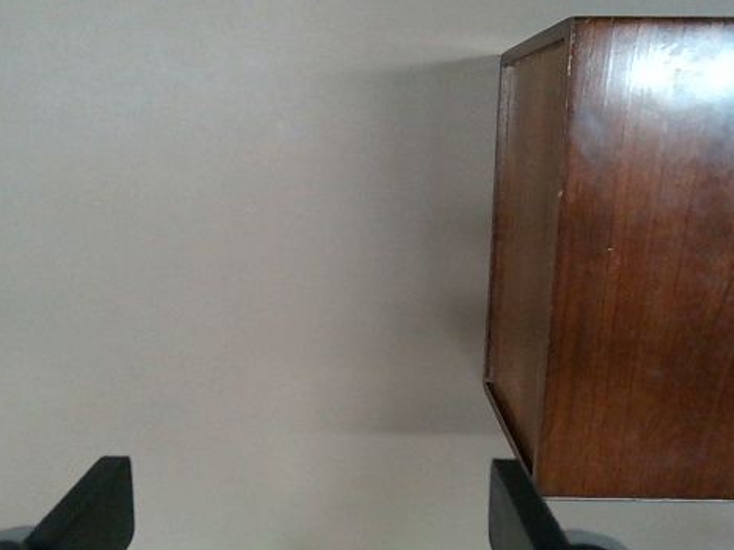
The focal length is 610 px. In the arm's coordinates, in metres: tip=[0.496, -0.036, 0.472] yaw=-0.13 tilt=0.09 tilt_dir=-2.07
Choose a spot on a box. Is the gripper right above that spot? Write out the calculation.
Box: pixel (690, 256)
Spot straight below the gripper: (354, 241)
Offset right in the picture ≈ 0.237 m
Offset up in the picture ≈ 0.016 m (measured parallel to the ground, though from here the point appears below the landing spot)
Picture right, in the arm's axes = (cos(yaw), sin(yaw)) = (cos(-0.13), sin(-0.13)) = (0.992, -0.130)
Picture up, in the arm's axes = (-sin(yaw), cos(yaw)) = (0.130, 0.992)
Move = offset right · picture right + offset up · picture up = 0.237 · (0.992, -0.130) + 0.016 · (0.130, 0.992) = (0.237, -0.015) m
Target = tip + move = (0.496, -0.036) + (0.237, -0.015) = (0.733, -0.051) m
Length of the move = √(0.237² + (-0.015)²) = 0.237 m
Lined up (within 0.02 m)? 0.237 ≥ 0.02, so no
